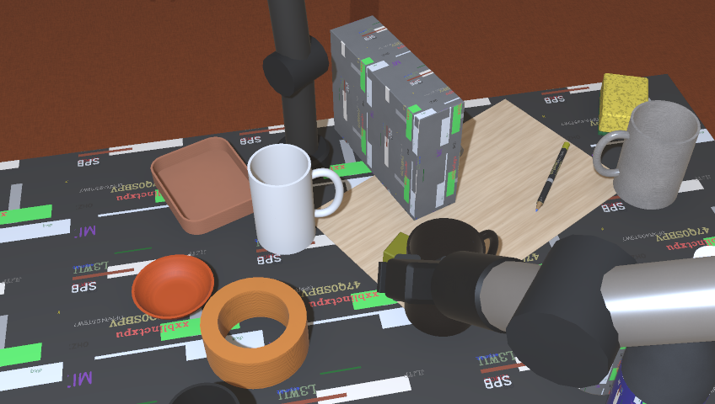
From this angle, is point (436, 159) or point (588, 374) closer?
point (588, 374)

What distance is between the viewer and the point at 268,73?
3.426 feet

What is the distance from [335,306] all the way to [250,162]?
0.626 ft

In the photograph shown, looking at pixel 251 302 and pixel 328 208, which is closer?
pixel 251 302

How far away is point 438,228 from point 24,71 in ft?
5.539

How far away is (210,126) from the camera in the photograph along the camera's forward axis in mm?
2139

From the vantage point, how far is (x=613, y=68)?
227.8cm

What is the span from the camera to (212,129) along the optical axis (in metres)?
2.133

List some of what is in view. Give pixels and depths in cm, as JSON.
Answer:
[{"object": "mug", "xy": [650, 159], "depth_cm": 104.7}, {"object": "pen", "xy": [552, 175], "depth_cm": 113.5}]

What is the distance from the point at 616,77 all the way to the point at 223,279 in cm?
61.6

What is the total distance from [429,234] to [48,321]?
0.441 m

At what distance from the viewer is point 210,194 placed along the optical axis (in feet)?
3.700

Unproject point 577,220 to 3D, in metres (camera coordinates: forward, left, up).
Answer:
(1.091, -0.274, -0.023)

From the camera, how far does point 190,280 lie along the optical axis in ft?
3.369

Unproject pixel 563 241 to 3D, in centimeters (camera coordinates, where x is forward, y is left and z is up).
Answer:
(51.1, -12.0, -2.3)

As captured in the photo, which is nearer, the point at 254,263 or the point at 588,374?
the point at 588,374

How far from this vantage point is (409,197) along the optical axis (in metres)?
1.079

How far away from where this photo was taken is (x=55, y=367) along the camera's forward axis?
952mm
